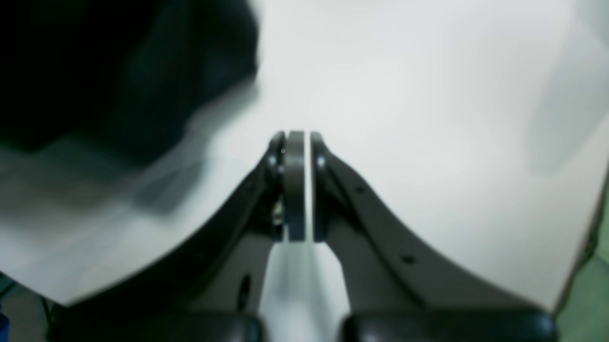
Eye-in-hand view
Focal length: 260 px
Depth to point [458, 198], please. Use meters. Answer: 0.200m.
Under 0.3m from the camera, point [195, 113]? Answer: Yes.
